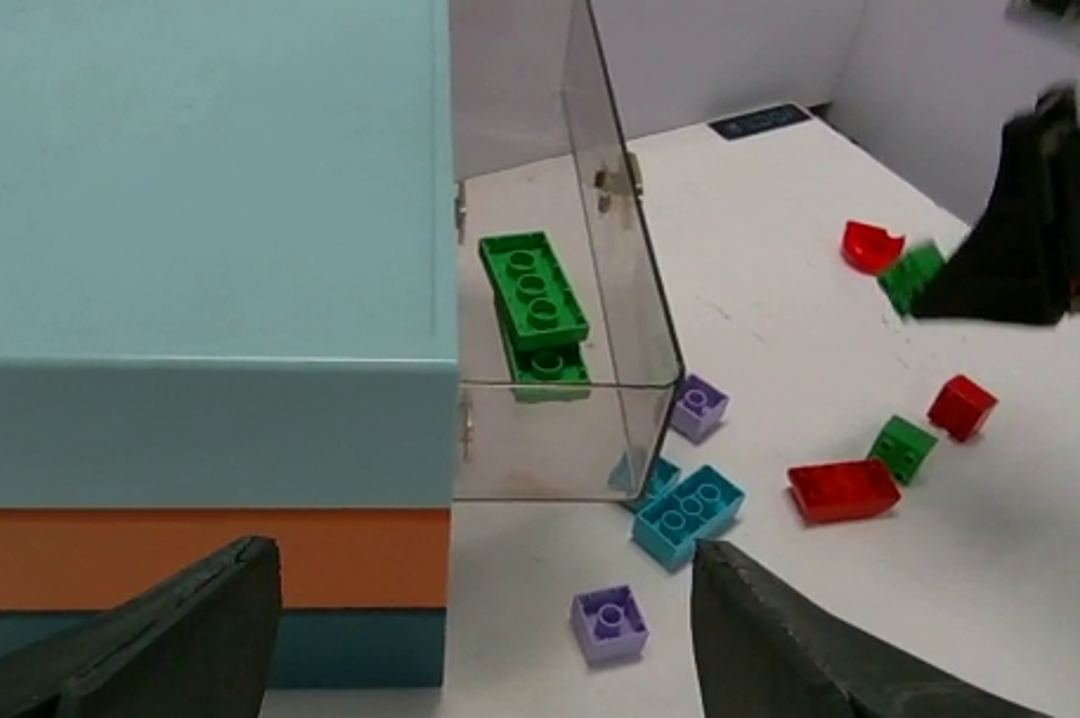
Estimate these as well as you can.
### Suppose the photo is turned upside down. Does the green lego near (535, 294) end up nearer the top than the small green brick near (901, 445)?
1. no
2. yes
1.

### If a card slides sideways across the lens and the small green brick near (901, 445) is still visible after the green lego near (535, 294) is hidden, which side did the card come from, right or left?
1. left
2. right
1.

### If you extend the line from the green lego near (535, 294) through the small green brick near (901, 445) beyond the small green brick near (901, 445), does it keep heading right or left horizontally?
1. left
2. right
2.

